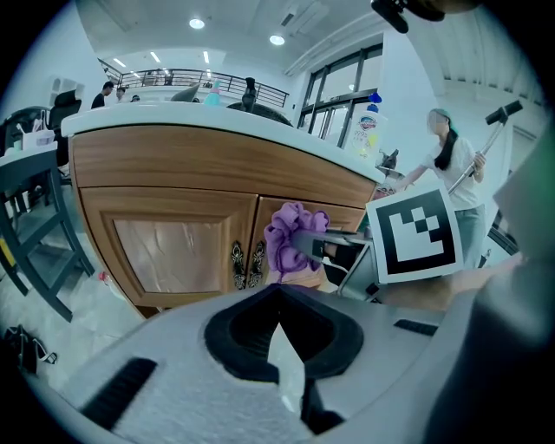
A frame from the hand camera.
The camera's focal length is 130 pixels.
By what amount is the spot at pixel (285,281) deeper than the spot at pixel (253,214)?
Roughly 0.142 meters.
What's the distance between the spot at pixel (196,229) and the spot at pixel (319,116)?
Roughly 5.126 meters.
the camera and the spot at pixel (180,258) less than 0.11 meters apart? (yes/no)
No.
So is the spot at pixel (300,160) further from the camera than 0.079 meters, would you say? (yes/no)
Yes.
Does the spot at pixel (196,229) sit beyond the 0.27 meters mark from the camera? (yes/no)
No.
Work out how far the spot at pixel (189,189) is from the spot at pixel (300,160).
Roughly 0.155 meters.
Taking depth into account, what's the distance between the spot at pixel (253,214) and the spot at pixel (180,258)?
Roughly 0.150 meters.
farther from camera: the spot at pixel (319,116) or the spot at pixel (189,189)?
The spot at pixel (319,116).
